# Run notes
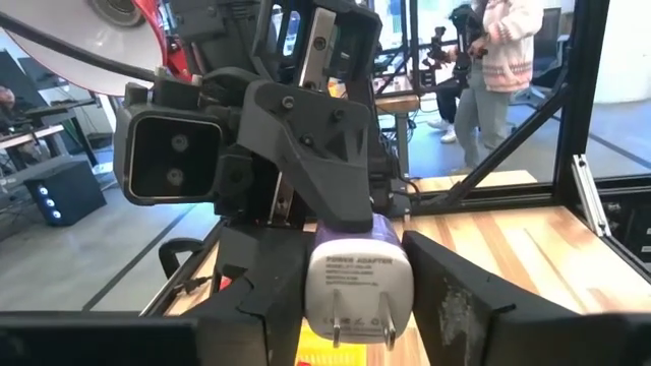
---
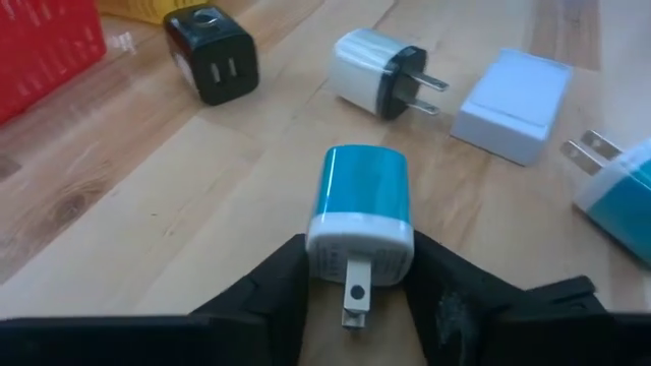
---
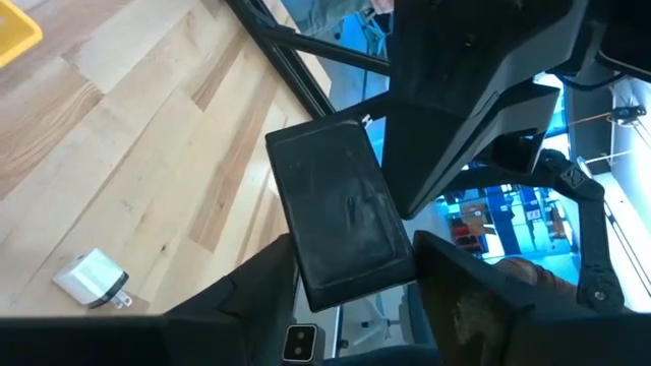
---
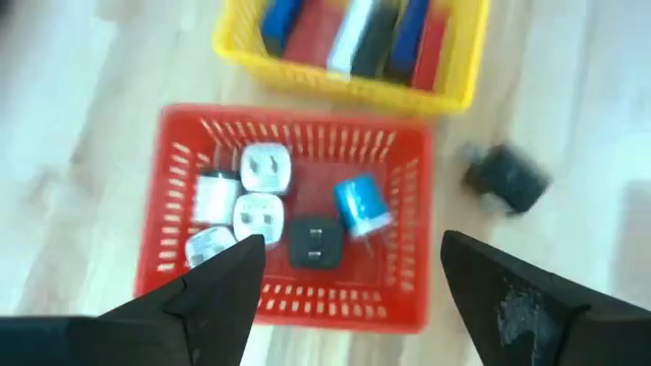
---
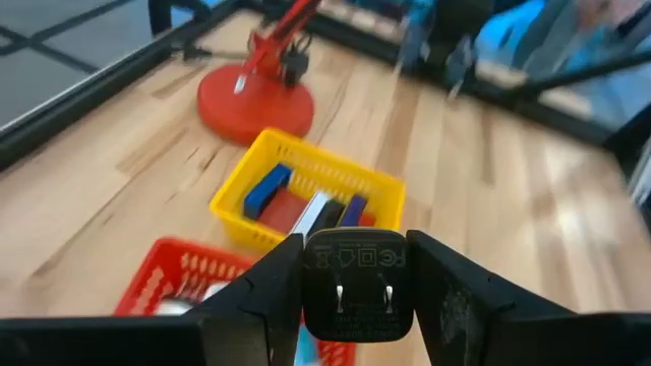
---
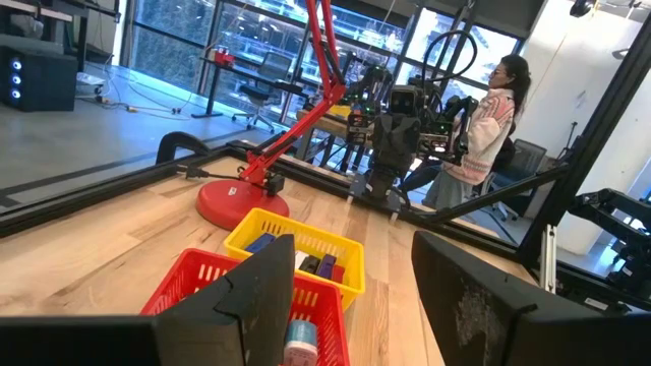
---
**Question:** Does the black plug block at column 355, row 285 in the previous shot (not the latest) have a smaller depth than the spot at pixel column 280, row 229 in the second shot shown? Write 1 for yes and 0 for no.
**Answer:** 1

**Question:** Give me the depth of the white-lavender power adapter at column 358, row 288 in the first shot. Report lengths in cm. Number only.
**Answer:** 8.9

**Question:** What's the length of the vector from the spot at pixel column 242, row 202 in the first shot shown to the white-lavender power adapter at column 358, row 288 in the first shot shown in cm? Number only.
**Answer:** 11.0

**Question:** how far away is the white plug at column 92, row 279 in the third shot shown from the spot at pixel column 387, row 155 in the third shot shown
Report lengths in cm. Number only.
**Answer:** 23.8

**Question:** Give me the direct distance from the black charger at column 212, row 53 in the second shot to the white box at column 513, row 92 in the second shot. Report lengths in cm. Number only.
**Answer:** 14.3

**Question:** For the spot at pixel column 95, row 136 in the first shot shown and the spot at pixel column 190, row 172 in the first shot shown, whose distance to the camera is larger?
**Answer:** spot at pixel column 95, row 136 in the first shot shown

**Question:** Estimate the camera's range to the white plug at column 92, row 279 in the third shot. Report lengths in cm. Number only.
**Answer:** 23.3

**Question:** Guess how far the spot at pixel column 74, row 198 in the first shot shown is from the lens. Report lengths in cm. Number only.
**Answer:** 346.0

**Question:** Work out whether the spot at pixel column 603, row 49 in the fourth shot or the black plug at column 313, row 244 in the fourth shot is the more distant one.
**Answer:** spot at pixel column 603, row 49 in the fourth shot

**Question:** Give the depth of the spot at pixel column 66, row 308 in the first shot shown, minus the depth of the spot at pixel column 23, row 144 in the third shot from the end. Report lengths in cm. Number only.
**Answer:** 191.1

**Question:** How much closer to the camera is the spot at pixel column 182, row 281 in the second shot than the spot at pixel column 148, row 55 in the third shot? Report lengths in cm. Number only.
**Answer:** 25.0

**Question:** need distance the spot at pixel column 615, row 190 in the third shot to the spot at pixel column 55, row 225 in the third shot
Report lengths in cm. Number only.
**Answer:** 563.6

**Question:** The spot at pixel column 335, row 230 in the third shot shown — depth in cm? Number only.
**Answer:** 10.3

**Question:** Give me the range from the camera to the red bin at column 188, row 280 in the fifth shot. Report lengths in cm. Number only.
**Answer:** 25.7

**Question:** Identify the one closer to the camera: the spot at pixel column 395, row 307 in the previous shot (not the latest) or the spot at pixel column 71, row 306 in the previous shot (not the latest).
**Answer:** spot at pixel column 395, row 307 in the previous shot (not the latest)

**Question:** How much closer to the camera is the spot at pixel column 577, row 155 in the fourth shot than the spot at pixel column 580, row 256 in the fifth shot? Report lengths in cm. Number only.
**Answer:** 16.8

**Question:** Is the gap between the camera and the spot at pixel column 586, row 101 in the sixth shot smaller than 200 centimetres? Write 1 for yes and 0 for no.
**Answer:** 0

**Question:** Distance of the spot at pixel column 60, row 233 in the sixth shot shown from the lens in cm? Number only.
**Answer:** 35.3

